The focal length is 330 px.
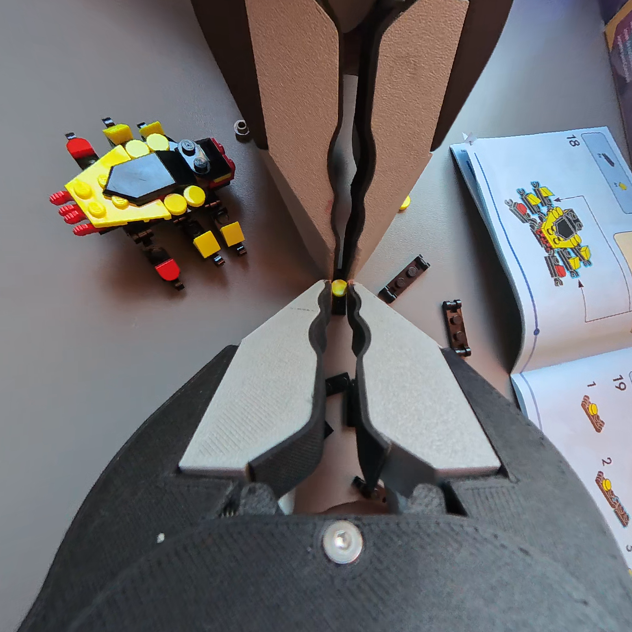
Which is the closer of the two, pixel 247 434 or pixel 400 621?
pixel 400 621

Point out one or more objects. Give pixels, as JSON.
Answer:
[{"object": "small yellow round stud", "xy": [338, 287]}, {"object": "loose yellow stud", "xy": [404, 203]}]

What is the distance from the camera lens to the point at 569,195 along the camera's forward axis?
163 mm

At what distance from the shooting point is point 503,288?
6.55 inches

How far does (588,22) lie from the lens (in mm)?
191

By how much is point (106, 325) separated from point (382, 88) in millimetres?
143

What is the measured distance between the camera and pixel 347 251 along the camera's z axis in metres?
0.143

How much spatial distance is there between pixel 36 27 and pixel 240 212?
127 millimetres

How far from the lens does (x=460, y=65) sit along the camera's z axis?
0.326ft

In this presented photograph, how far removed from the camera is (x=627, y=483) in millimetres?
156

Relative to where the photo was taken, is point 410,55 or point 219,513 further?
point 410,55

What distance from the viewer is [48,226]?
153 mm

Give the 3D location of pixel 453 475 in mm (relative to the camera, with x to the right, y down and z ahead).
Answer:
(27, 31, 62)

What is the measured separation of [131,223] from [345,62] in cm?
10.9

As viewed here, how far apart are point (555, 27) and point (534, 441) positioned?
10.09 inches

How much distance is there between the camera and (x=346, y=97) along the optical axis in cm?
17.6

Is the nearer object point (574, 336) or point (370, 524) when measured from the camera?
point (370, 524)

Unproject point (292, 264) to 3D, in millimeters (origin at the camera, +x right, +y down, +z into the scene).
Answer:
(-11, -25, 160)
